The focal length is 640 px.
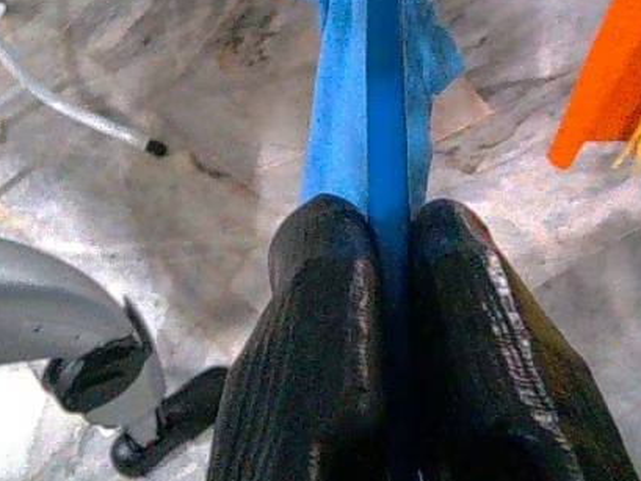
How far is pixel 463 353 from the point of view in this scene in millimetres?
64

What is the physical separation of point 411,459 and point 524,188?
97.0 centimetres

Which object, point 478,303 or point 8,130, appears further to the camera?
point 8,130

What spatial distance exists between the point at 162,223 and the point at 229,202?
114mm

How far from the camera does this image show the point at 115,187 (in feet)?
3.573

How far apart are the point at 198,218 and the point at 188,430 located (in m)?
0.342

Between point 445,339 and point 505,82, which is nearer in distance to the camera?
point 445,339

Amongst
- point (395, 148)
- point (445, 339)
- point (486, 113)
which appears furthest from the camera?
point (486, 113)

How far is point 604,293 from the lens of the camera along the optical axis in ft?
2.923

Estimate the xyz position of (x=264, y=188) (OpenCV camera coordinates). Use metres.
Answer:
(-0.092, -0.087, 1.045)

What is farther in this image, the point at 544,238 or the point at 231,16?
the point at 231,16

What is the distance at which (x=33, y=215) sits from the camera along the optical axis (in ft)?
3.557

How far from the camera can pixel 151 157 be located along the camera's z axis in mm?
1108

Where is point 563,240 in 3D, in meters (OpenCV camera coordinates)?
(0.365, -0.001, 0.937)

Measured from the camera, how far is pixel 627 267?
90.4cm

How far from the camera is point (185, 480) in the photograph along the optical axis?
0.835 metres

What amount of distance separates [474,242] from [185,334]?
2.966 ft

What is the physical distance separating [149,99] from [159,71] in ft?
0.228

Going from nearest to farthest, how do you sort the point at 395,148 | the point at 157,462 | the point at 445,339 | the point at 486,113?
the point at 445,339 < the point at 395,148 < the point at 157,462 < the point at 486,113

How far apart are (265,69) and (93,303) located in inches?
31.54

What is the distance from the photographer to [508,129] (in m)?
1.040

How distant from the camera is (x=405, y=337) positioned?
7.9cm

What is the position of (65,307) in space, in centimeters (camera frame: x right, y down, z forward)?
(-16.8, 4.4, 42.7)
